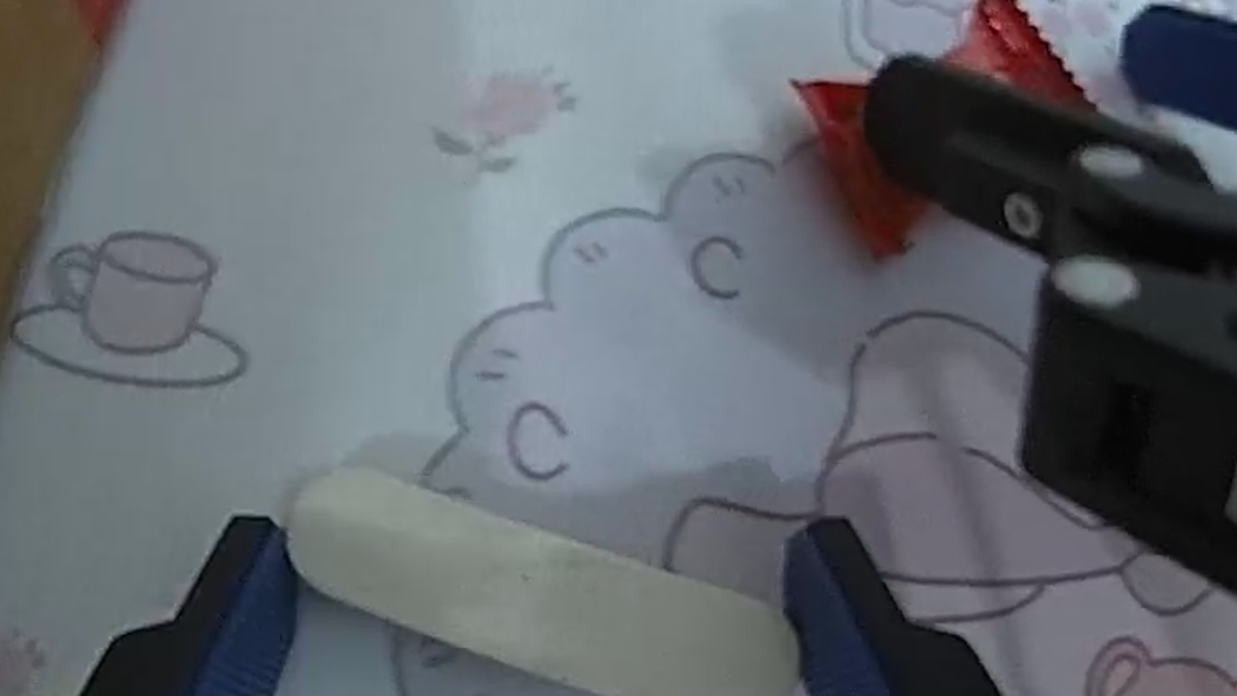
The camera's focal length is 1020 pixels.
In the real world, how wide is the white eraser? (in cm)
1.6 cm
